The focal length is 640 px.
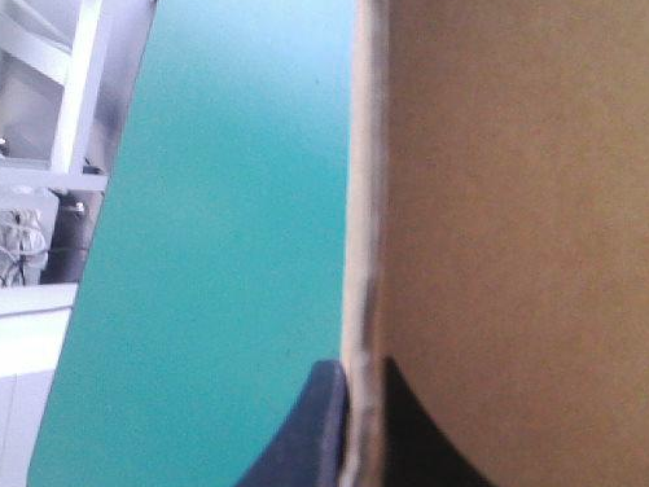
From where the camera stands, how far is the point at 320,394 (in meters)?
0.100

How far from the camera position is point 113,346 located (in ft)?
1.698

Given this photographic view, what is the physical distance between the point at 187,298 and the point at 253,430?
10.4 centimetres

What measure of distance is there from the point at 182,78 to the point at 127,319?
0.621ft

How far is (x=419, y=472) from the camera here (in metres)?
0.078

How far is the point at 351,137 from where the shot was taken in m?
0.357

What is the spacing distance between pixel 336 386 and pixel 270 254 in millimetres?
300

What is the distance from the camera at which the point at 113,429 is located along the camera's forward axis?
1.705 feet

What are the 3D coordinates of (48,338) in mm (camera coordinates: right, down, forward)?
(-649, 225, 1551)

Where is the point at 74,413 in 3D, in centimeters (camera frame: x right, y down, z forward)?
(-21.2, 14.5, 55.9)

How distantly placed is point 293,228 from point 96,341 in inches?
9.43

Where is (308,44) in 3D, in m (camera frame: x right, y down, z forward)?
(-0.009, -0.117, 0.376)

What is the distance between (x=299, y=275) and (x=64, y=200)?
1.805 m

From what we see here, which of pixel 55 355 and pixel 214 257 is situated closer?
pixel 214 257

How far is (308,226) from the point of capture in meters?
0.379

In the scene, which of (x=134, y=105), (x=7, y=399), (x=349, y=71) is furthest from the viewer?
(x=7, y=399)

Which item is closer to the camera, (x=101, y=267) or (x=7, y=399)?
(x=101, y=267)

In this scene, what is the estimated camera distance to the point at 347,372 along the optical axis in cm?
10.8

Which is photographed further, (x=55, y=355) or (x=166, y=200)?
(x=55, y=355)

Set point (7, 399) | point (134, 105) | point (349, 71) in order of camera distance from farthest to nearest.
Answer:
point (7, 399) → point (134, 105) → point (349, 71)

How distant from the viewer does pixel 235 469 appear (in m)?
0.427

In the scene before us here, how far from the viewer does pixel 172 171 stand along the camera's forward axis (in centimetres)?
46.3
